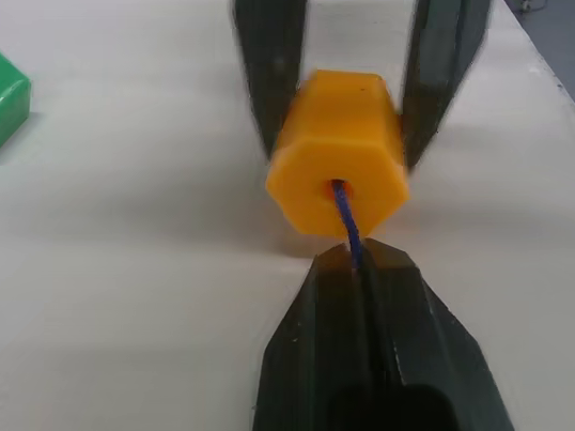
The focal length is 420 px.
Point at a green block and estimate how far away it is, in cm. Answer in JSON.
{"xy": [2, 88], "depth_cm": 13.3}
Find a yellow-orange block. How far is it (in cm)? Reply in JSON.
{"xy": [340, 134], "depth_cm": 8.9}
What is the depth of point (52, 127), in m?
0.149
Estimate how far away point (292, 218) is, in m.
0.104
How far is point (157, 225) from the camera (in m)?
0.118
